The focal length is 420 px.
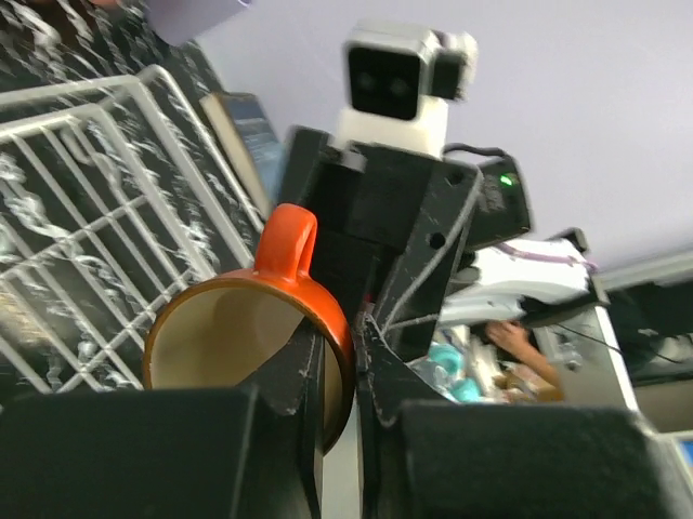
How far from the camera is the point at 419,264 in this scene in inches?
7.48

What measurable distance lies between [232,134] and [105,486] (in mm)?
637

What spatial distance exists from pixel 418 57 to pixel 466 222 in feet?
0.269

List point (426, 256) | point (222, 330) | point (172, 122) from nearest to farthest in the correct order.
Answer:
1. point (222, 330)
2. point (426, 256)
3. point (172, 122)

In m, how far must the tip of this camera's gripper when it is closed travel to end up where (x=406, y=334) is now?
0.073

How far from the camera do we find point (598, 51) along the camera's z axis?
1.945ft

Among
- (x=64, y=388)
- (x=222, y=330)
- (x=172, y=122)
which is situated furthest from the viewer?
(x=172, y=122)

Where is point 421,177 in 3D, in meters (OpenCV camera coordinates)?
(0.038, -0.044, 0.217)

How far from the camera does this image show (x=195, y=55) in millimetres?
627

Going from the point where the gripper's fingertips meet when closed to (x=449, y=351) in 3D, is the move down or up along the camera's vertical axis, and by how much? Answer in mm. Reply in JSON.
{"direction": "down", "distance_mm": 189}

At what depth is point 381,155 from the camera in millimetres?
225

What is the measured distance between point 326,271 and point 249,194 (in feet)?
1.442

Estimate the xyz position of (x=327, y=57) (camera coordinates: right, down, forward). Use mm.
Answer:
(-33, -332, 677)

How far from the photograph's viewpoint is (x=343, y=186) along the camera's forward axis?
23.0 centimetres

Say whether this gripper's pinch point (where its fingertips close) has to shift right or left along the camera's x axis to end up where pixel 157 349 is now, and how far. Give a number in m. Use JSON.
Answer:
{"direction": "left", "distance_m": 0.053}

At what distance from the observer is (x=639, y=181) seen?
0.665m

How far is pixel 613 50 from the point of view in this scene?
588 mm

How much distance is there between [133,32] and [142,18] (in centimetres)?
3.9

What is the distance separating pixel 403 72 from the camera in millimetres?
210

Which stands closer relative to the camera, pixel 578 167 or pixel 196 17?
pixel 196 17

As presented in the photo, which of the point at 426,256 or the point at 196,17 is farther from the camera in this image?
the point at 196,17

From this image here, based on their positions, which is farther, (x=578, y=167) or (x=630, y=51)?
(x=578, y=167)

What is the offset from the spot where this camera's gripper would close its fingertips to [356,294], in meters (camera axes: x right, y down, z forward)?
(0.007, -0.003, 0.079)

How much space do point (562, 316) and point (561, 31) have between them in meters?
0.407

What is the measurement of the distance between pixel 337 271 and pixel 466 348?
1.080 m

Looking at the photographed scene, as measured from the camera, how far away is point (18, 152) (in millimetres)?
359

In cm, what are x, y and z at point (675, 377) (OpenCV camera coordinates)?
(68.1, 23.9, 86.9)
